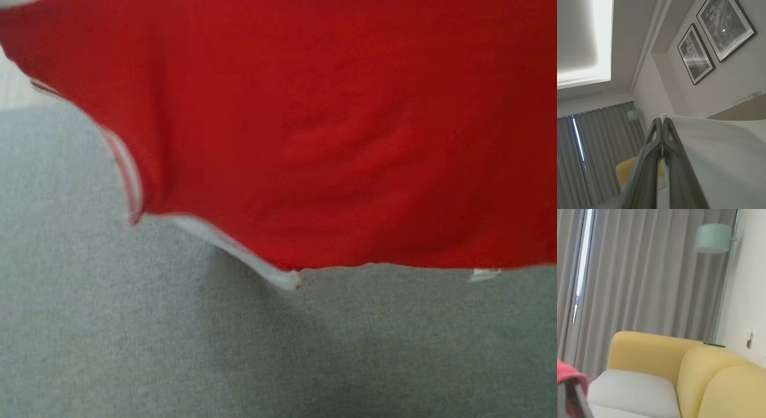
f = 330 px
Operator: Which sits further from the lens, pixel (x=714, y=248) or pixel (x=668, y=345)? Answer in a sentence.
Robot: As for pixel (x=668, y=345) and pixel (x=714, y=248), the farther away is pixel (x=714, y=248).
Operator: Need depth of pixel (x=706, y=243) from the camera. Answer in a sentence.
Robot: Seen from the camera, pixel (x=706, y=243) lies at a depth of 10.4 feet.
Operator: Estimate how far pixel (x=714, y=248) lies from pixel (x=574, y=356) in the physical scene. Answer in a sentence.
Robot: distance from pixel (x=574, y=356) to pixel (x=714, y=248) is roughly 5.7 feet
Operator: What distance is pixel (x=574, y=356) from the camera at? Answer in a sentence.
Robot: Relative to the camera, pixel (x=574, y=356) sits at a depth of 11.9 feet.
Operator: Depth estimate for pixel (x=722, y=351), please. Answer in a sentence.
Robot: Seen from the camera, pixel (x=722, y=351) lies at a depth of 6.7 feet.
